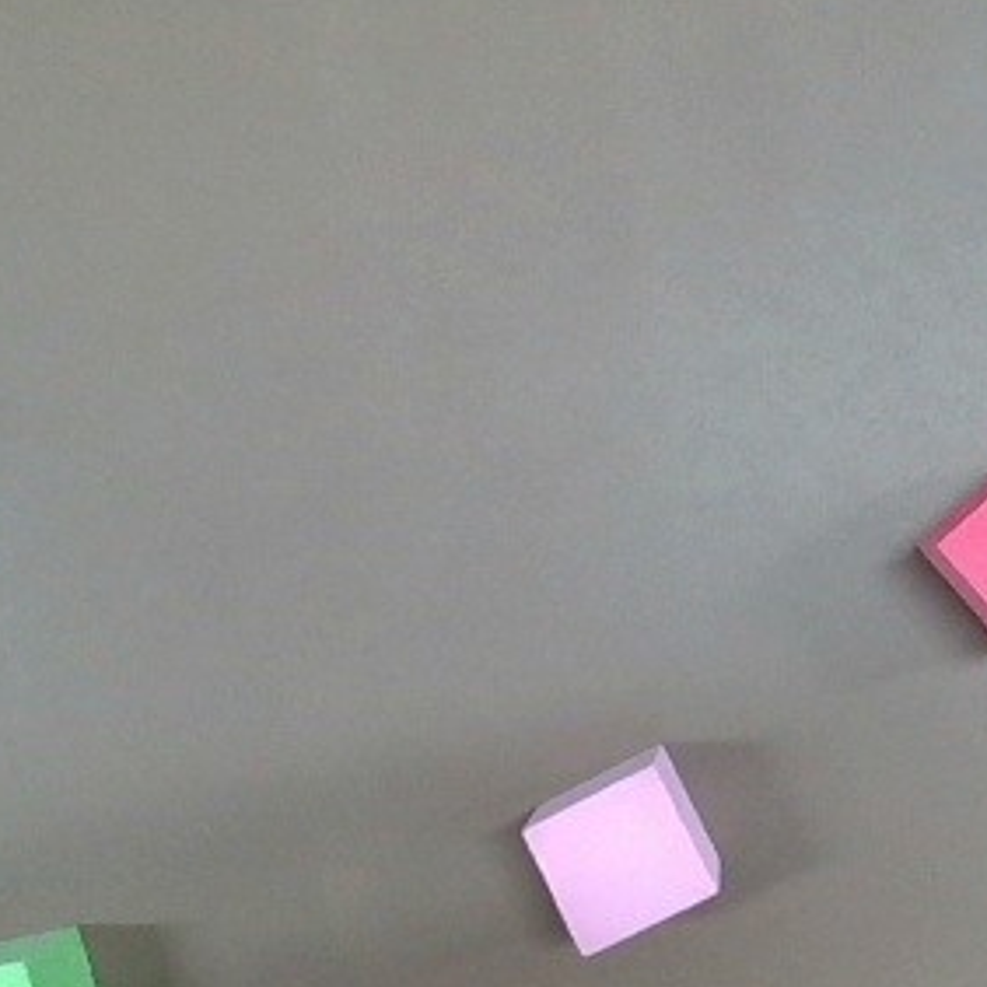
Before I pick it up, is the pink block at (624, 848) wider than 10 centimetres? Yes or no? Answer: no
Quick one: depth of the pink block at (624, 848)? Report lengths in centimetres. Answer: 55.5 centimetres
